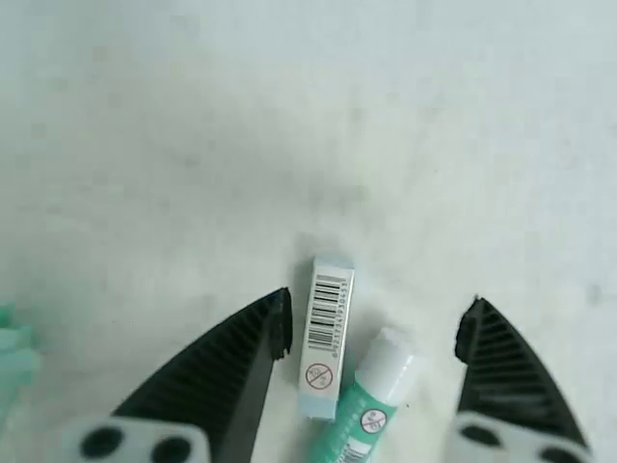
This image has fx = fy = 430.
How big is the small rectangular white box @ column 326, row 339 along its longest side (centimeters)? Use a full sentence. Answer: The estimate for the length of the small rectangular white box @ column 326, row 339 is 6.2 centimeters.
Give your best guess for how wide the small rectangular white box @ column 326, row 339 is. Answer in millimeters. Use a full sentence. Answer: A grasp on the small rectangular white box @ column 326, row 339 requires a jaw opening of about 16 millimeters.
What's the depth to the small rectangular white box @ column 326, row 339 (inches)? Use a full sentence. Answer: The estimated depth of the small rectangular white box @ column 326, row 339 from the camera is 6.6 inches.
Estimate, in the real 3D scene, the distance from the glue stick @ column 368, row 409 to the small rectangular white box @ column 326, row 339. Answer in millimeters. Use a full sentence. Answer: The actual distance between the glue stick @ column 368, row 409 and the small rectangular white box @ column 326, row 339 is close to 31 millimeters.
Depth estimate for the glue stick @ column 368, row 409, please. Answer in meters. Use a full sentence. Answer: The glue stick @ column 368, row 409 appears at a camera distance of 0.166 meters.
